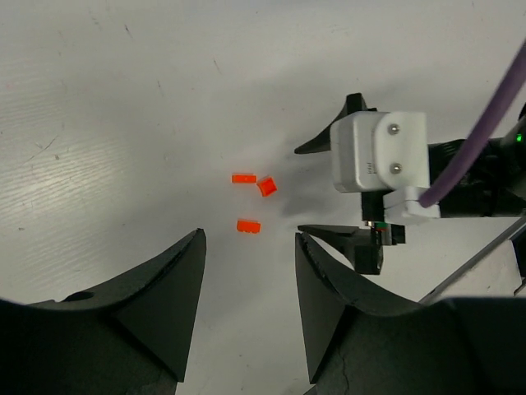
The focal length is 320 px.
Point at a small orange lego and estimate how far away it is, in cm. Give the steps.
Location: (245, 225)
Opposite edges: (237, 225), (260, 227)
Size in pixels = √((260 − 237)² + (227 − 225)²) = 23 px
Real size ≈ 2.6 cm
Depth = focal length × real size ÷ size in pixels = 320 × 2.6 ÷ 23 = 36.2 cm
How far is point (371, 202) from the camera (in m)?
0.164
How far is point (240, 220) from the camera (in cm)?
34.1
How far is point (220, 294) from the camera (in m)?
0.335
